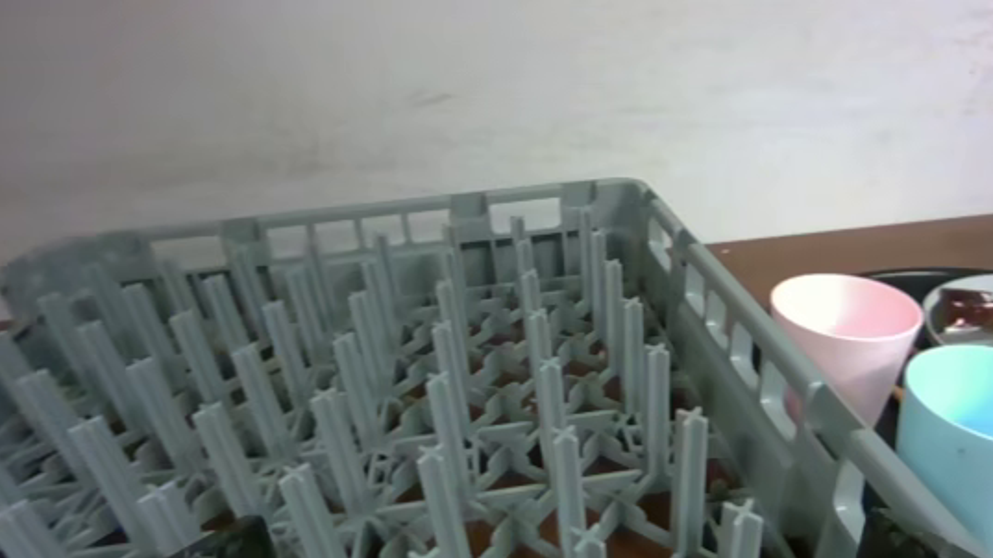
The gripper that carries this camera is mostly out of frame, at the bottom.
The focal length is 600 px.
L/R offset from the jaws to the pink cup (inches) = 7 right
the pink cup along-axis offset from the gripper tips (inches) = 10
